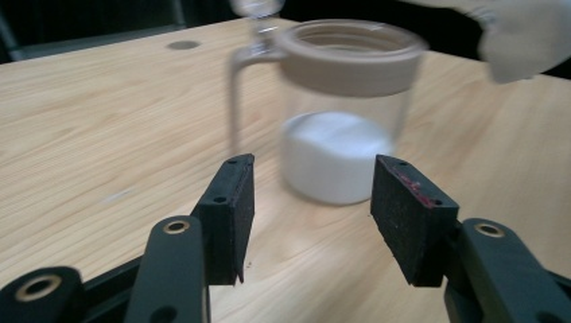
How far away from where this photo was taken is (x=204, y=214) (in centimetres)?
7.2

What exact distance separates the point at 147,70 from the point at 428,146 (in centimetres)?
33.4

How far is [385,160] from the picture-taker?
0.314 feet

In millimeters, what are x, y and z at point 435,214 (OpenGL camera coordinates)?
(36, -13, -69)

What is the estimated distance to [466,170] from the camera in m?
0.22

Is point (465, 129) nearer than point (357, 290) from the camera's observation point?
No

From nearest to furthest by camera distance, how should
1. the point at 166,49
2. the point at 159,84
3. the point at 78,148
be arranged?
the point at 78,148 → the point at 159,84 → the point at 166,49

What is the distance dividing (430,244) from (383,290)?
8.3 cm

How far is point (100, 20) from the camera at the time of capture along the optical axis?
4.541ft

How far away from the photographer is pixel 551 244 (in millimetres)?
167

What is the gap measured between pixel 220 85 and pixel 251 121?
0.09 m

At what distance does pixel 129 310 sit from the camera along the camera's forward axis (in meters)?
0.05

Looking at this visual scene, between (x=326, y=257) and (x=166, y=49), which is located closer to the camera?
(x=326, y=257)

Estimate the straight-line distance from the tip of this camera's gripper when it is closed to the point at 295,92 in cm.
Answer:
5.9

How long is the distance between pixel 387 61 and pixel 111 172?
195 mm

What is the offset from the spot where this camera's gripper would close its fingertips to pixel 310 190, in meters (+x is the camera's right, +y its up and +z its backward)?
(0.006, -0.011, -0.072)

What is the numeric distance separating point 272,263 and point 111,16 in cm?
168.6

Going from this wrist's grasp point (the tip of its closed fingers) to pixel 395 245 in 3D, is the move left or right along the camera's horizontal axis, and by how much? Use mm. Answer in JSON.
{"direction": "right", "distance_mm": 23}

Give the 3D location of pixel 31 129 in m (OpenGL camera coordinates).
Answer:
(-0.221, 0.028, -0.252)

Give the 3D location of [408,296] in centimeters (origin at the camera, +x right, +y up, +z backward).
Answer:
(5.9, -6.5, -14.0)

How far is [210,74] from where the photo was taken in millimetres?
360

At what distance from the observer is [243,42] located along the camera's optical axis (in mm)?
474

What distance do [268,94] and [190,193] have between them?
160 millimetres

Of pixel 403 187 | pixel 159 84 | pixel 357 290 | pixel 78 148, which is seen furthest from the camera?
pixel 159 84

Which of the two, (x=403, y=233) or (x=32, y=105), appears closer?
(x=403, y=233)

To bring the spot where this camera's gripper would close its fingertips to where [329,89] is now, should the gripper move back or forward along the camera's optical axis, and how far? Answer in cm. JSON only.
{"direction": "forward", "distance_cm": 2.7}

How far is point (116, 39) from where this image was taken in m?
1.42
